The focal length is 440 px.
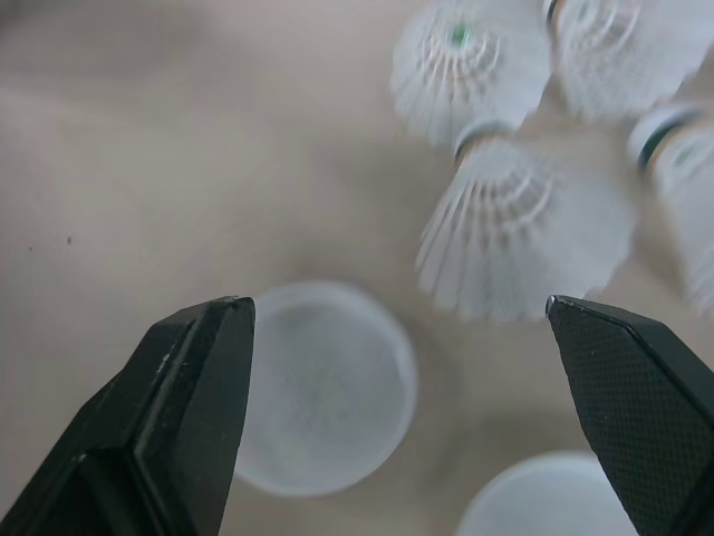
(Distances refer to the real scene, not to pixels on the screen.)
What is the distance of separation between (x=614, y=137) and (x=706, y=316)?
0.09 meters

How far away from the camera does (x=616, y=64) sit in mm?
224

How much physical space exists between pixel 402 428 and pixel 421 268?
6.3 centimetres

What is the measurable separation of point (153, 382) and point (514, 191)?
0.562 ft

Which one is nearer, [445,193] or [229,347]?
[229,347]

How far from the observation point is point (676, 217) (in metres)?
0.18

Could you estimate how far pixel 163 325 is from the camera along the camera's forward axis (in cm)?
7.6

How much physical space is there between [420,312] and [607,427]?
89 mm

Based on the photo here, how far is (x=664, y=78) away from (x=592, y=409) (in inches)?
8.22

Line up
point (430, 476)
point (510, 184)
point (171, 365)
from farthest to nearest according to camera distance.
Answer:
point (510, 184), point (430, 476), point (171, 365)

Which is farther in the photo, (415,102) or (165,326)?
(415,102)

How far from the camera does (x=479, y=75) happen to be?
232 mm

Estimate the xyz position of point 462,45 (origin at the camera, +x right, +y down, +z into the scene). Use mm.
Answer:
(59, -127, 244)

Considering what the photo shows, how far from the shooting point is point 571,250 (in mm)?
174

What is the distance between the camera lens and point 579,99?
0.706 feet

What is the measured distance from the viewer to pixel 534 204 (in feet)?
0.61

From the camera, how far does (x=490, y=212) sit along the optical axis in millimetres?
187

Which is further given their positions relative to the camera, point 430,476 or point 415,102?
point 415,102

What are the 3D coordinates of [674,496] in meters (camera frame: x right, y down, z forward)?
(0.046, 0.033, 0.063)

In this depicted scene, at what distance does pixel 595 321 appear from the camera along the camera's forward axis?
0.08 metres

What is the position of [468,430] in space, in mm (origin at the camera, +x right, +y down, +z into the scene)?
(35, 50, 136)

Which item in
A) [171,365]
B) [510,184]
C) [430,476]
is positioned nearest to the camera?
[171,365]

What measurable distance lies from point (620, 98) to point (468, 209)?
10.4 cm
